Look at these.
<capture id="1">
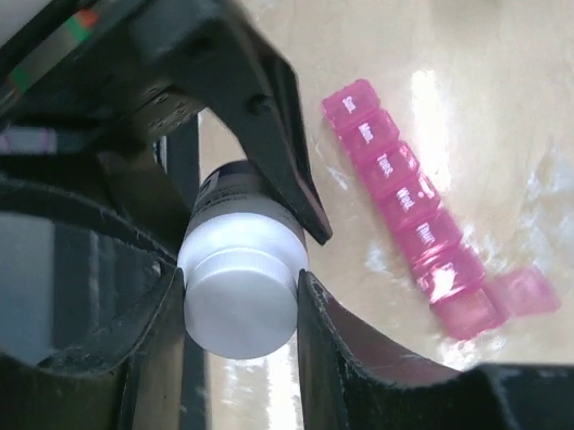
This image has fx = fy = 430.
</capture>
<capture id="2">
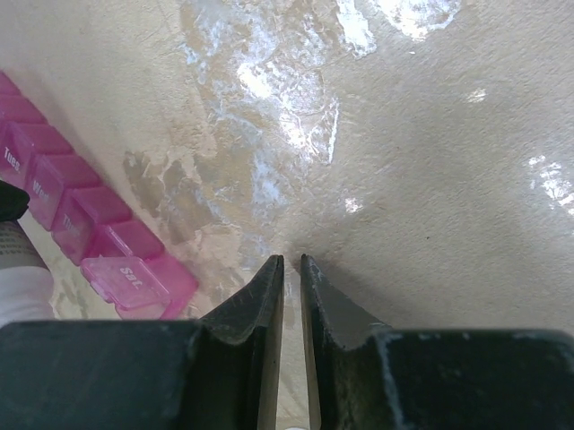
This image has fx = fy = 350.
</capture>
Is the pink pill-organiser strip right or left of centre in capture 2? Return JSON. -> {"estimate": "left"}
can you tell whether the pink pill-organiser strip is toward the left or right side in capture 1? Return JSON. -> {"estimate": "right"}
